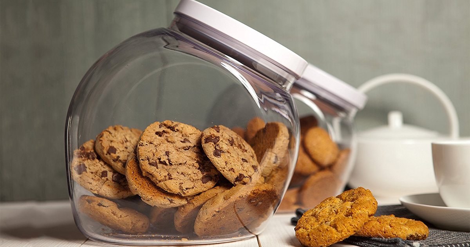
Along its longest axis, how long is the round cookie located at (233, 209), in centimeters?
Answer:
8.5
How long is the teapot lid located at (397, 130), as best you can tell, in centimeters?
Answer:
11.3
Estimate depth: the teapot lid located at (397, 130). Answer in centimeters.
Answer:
80.0
